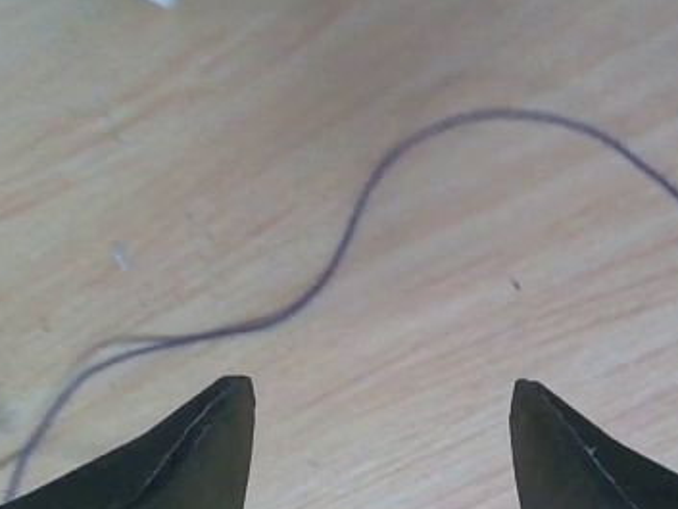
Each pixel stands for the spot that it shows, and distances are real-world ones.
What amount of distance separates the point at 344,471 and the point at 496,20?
6.17 inches

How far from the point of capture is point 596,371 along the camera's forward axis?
0.239 m

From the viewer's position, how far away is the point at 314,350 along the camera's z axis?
0.254 meters

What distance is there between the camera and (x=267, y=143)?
10.08 inches

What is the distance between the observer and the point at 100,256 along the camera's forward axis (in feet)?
0.870

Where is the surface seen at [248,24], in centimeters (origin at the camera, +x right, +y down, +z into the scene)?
(-2.9, -7.5, 25.7)

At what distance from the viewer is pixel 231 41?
0.258 meters

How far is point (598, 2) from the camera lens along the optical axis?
0.239 m

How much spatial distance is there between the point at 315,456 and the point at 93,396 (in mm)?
80

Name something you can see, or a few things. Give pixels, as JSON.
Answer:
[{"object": "dark strand", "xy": [554, 121]}]

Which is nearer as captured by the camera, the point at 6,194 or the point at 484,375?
the point at 484,375

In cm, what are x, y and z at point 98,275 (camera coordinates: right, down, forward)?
(-8.1, 0.8, 26.5)

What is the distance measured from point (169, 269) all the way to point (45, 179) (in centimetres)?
5.3

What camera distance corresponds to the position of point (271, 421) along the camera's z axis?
256mm

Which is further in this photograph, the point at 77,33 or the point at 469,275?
the point at 77,33

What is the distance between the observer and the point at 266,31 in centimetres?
25.6

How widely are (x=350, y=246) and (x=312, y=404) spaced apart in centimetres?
5.5
